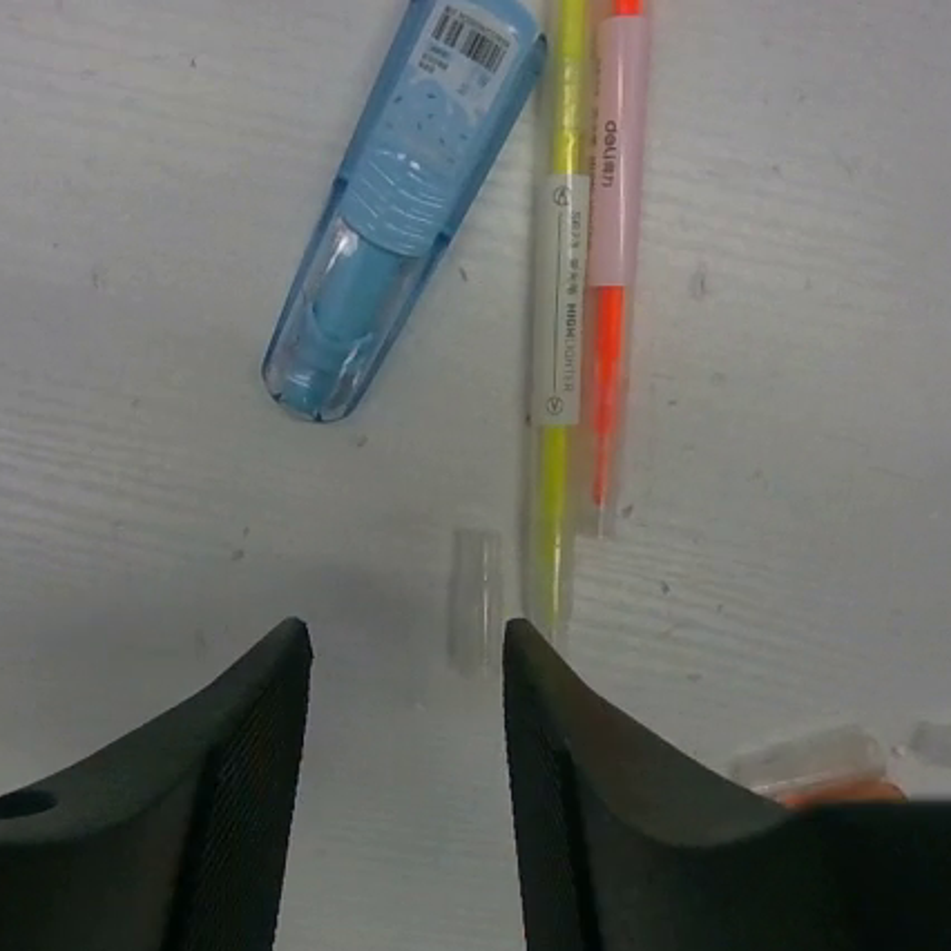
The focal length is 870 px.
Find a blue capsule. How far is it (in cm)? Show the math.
Pixel: (396, 224)
Opposite edges: (336, 176), (459, 229)
Size in pixels = sqrt((459 - 336)**2 + (229 - 176)**2) = 134 px
Actual size ~ 2.5 cm
Distance = focal length * actual size / size in pixels = 870 * 2.5 / 134 = 16.2 cm
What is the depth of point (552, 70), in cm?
16.5
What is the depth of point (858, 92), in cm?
17.4
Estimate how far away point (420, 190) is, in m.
0.16
